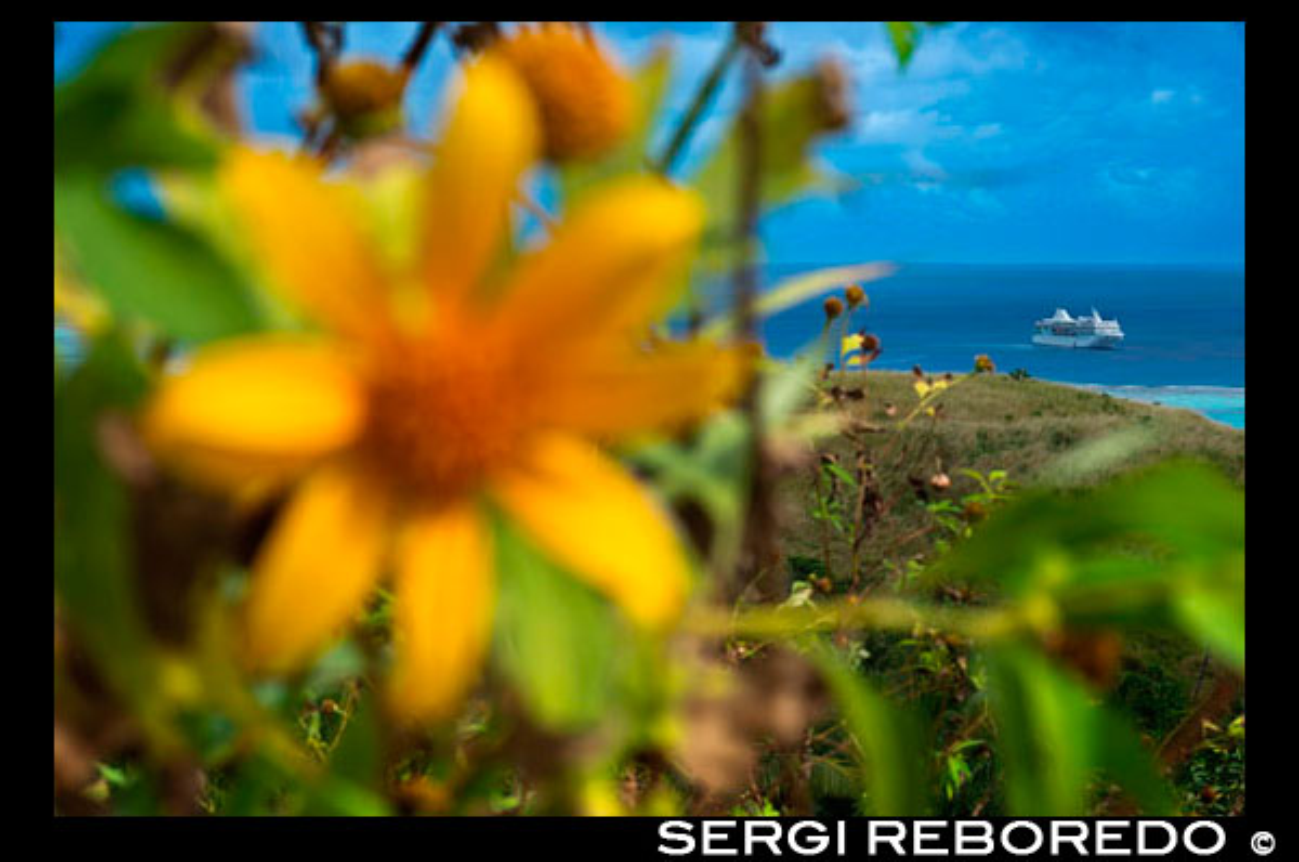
How wide do my fingers need to spread to hold the orange flower center at pixel (444,414) (mm)?

29 mm.

What gripper opening do I need for the yellow flower at pixel (449,401) (mm)?

94 mm.

From end to end, how long is the yellow petal at pixel (477,176) (mm)?

37 mm.

